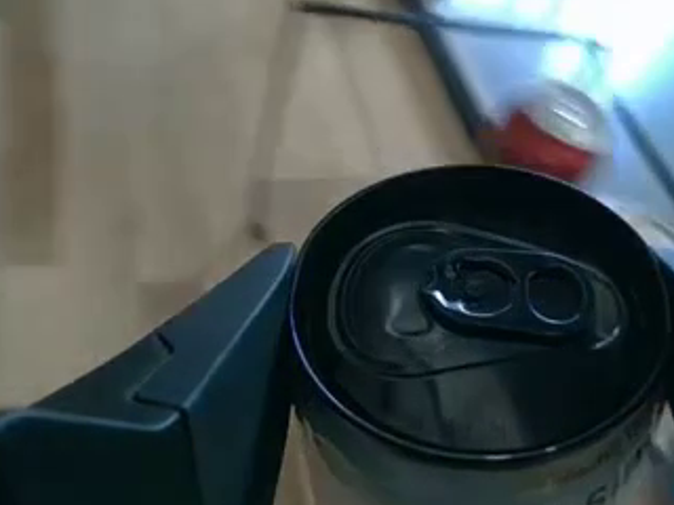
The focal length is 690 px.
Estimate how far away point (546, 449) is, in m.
0.079
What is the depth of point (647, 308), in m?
0.095
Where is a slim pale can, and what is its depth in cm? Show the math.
Pixel: (479, 344)
Opposite edges: (293, 350), (666, 350)
Apparent span = 666 - 293 = 373 px
Real span ≈ 4.9 cm
Distance = focal length × real span / apparent span = 690 × 4.9 / 373 = 9.1 cm
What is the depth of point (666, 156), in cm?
222.7
